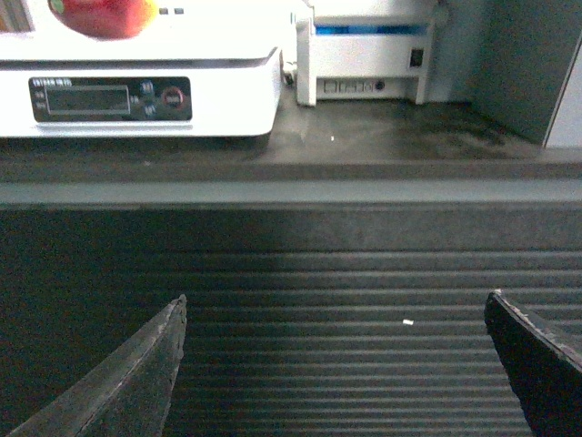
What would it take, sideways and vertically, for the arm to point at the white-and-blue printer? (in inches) right by 2.5 inches and up by 0.8 inches
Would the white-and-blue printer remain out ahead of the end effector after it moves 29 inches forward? no
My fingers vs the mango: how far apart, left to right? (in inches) left by 7.2 inches
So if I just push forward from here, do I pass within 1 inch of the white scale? no
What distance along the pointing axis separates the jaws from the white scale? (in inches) 9.4 inches
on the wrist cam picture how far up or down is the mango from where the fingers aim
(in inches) up by 2.6 inches
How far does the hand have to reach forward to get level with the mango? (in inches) 11.3 inches
